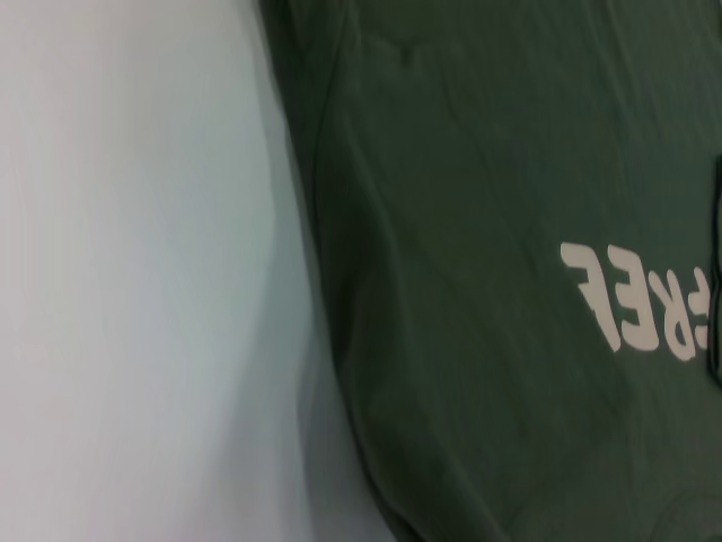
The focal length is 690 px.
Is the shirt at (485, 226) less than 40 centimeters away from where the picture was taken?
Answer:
yes
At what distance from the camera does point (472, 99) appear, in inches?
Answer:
12.2 inches
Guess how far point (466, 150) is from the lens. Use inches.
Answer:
11.7 inches
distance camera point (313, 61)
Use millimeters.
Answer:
248 millimeters
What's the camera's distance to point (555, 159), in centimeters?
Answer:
34.3 centimeters
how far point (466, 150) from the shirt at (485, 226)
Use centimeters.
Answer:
3.4 centimeters
